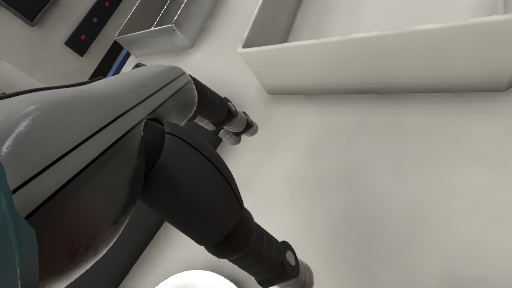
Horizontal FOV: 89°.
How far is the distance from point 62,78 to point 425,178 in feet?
10.981

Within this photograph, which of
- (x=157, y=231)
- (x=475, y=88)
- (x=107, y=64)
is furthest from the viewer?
(x=107, y=64)

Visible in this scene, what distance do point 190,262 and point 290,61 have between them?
329 mm

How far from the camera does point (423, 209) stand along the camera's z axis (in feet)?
0.938

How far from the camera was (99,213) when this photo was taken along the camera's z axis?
6.1 cm

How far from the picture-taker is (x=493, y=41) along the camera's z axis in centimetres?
25.2

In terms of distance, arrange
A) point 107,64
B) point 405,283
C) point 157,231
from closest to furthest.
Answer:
1. point 405,283
2. point 157,231
3. point 107,64

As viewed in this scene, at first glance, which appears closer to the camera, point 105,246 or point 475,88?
point 105,246

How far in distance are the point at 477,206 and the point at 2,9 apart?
3419 mm

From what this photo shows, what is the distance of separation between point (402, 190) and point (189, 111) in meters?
0.284

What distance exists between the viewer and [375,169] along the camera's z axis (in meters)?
0.329

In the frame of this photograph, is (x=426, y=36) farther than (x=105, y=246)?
Yes

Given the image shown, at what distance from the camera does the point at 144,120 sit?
0.082 meters

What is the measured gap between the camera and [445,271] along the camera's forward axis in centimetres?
25.4

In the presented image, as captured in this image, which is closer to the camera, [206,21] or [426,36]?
[426,36]

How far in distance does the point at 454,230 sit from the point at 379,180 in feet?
0.283

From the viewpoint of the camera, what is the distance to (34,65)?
2.509 m

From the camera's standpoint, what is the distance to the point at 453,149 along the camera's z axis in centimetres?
30.0

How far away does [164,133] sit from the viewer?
8.6cm

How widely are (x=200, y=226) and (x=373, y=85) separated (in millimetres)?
344

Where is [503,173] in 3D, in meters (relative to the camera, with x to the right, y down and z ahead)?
(0.256, 0.030, 0.269)

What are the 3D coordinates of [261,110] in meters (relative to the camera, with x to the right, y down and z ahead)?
(0.010, -0.060, 0.466)

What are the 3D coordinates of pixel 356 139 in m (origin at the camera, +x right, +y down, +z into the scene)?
(0.139, -0.006, 0.359)
